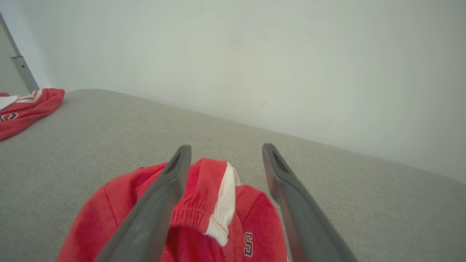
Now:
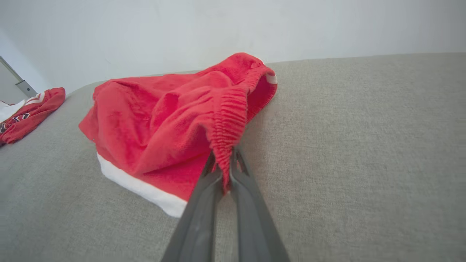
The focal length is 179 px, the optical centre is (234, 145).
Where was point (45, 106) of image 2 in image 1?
[38, 109]
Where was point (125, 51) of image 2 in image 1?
[140, 67]
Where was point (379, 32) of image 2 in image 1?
[381, 133]
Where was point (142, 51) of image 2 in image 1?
[157, 73]
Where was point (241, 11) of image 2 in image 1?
[264, 75]
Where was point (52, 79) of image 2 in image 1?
[52, 63]
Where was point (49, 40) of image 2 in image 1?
[64, 28]
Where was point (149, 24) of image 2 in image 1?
[173, 53]
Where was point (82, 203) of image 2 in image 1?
out of view
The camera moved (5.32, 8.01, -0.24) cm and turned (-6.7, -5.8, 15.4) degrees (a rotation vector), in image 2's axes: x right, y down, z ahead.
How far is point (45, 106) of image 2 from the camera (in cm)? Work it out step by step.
Same point in image 1: (38, 109)
Lens distortion: too large to triangulate
Estimated depth: about 40.1 cm
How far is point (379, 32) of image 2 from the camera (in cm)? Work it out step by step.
Same point in image 1: (381, 133)
Lens distortion: too large to triangulate
Estimated depth: about 40.9 cm
